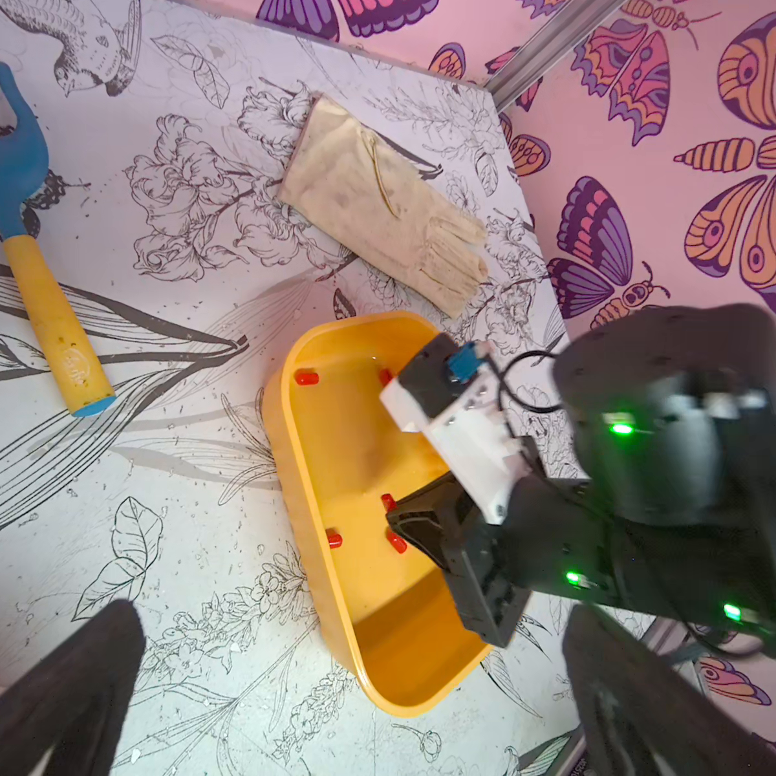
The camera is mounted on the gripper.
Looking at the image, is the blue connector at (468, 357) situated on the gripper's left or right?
right
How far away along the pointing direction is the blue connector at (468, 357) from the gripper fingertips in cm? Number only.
14.2
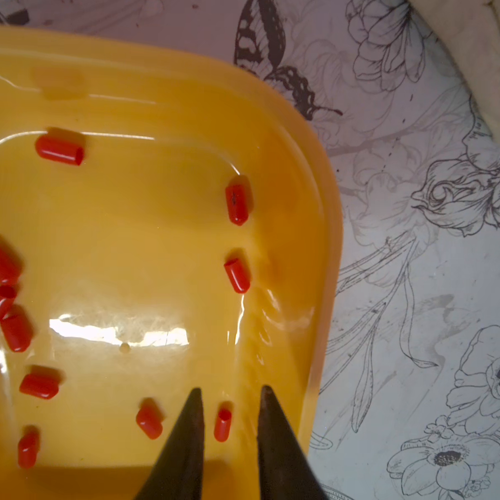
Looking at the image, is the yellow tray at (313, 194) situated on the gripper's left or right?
right
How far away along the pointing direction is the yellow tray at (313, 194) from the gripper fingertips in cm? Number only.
2.0
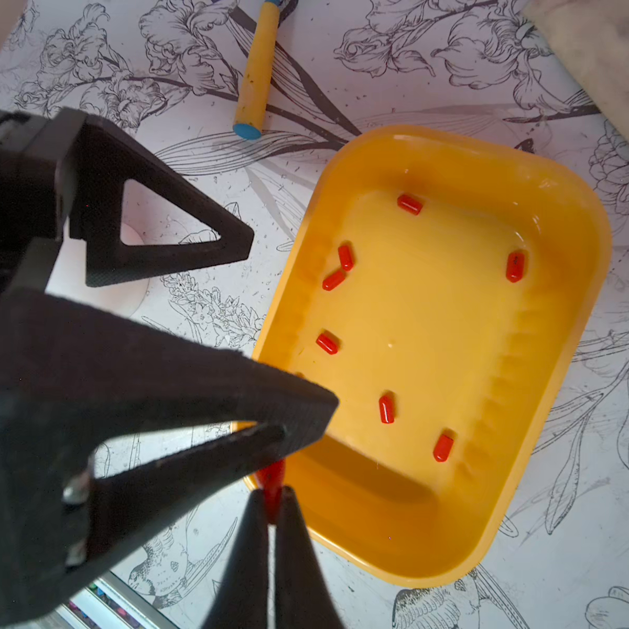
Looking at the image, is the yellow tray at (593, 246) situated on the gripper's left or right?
right
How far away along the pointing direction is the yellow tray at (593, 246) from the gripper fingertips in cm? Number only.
12.3
